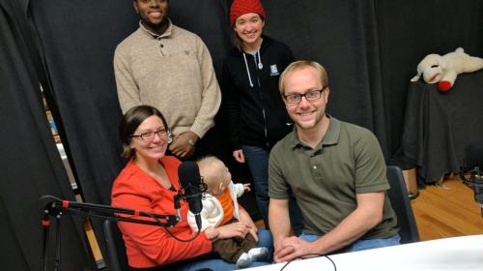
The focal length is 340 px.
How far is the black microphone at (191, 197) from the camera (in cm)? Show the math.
Opposite edges: (186, 161), (199, 228)
Actual size across the line of sight ≈ 17.4 cm
Size in the image = √((199 - 186)² + (228 - 161)²) = 68 px
Depth = focal length × actual size / size in the image = 340 × 17.4 / 68 = 87.0 cm
